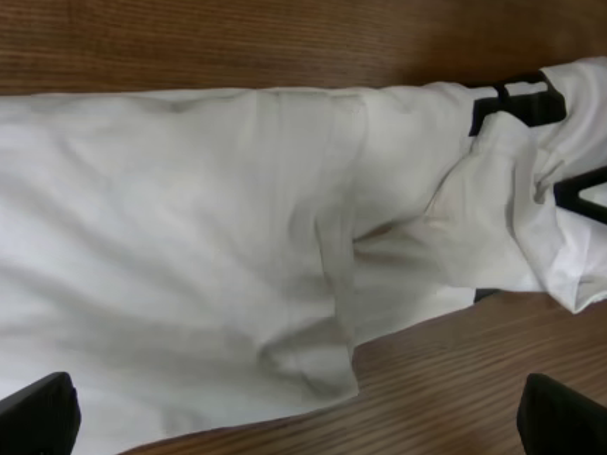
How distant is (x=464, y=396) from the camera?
33.3 centimetres

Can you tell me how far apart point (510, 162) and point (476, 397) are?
182mm

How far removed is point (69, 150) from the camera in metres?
0.166

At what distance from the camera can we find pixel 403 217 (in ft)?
0.855

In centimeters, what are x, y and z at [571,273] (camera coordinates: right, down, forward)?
(18.5, 3.2, 31.5)

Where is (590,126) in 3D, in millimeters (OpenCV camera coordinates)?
(183, -65, 290)

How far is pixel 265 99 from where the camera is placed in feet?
0.658

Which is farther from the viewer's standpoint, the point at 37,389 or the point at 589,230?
the point at 589,230

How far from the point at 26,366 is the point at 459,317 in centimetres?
25.9

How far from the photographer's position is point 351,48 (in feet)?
0.791

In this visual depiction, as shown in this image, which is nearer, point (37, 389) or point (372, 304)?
point (37, 389)

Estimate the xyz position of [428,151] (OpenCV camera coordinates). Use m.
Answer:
(0.069, -0.042, 0.252)

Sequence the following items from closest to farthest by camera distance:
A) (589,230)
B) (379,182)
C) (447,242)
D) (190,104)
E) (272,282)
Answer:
(190,104)
(272,282)
(379,182)
(447,242)
(589,230)

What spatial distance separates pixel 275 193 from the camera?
0.684 feet

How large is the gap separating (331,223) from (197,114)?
84mm

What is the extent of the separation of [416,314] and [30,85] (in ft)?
0.760

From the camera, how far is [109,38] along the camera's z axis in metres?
0.183

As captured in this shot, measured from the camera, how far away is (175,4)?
0.194m

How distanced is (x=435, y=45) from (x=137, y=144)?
18.7 cm

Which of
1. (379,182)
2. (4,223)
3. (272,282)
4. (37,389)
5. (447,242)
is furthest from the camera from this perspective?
(447,242)

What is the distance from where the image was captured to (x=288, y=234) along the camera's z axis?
21.4 cm

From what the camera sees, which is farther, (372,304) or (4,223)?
(372,304)

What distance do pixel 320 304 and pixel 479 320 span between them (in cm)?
16.3
